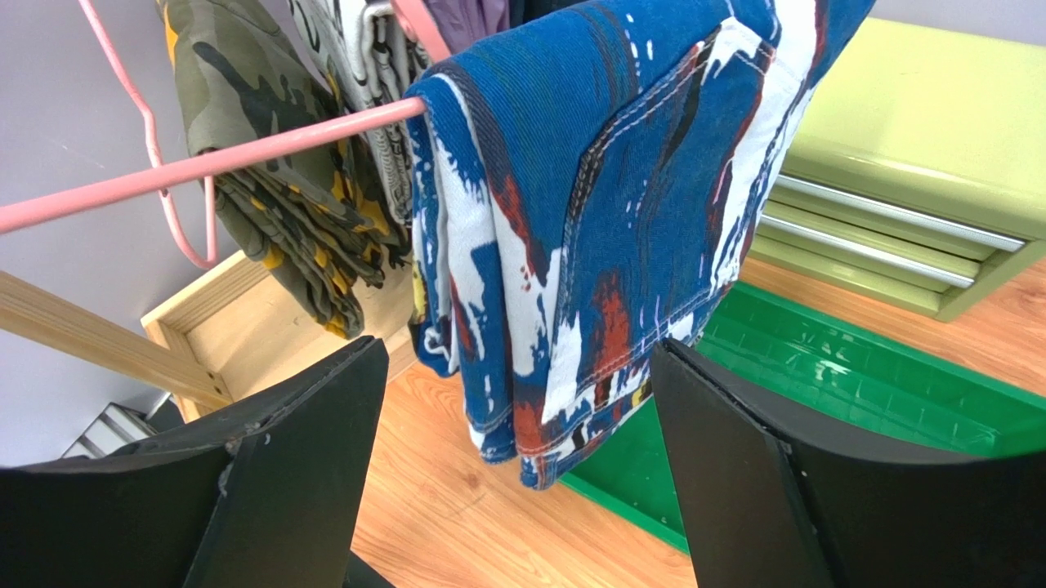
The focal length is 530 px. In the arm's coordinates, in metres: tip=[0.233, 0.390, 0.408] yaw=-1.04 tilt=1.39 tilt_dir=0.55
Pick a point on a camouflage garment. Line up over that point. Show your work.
Camouflage garment: pixel (303, 209)
Where the gripper would land: (549, 439)
Error right in the picture ≈ -0.172 m
Error up in the picture ≈ 0.175 m
Picture right, in the arm's axes = (cos(yaw), sin(yaw)) = (cos(-1.04), sin(-1.04)) = (0.506, -0.862)
Picture up, in the arm's axes = (-sin(yaw), cos(yaw)) = (0.862, 0.506)
Move = error right × picture right + error up × picture up = -0.172 × (0.506, -0.862) + 0.175 × (0.862, 0.506) = (0.064, 0.237) m
Target = tip + move = (0.233, 0.390) + (0.064, 0.237) = (0.297, 0.627) m
Distance to move = √(0.064² + 0.237²) = 0.245 m
Lined up already (within 0.02 m)? 0.245 ≥ 0.02, so no
